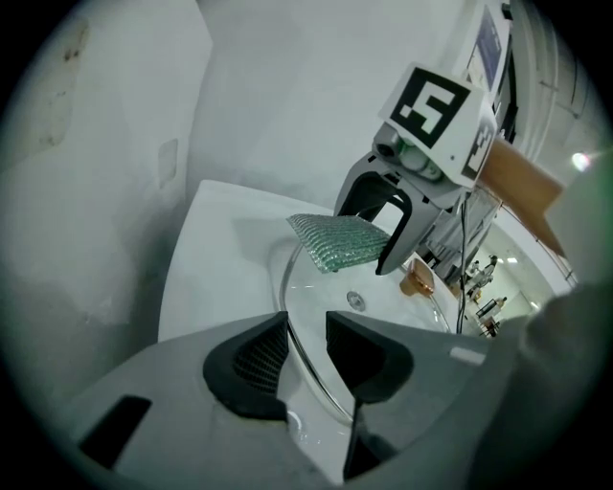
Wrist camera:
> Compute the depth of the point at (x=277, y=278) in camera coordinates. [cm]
14.9cm, roughly.
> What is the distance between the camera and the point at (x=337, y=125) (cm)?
It's roughly 26.2cm from the lens.
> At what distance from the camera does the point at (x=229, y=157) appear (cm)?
23.0cm or so.
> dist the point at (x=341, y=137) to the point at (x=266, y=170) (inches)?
Roughly 7.3in in a straight line.
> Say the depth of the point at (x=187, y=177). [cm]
Roughly 21.5cm.
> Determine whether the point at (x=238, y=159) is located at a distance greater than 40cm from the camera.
no
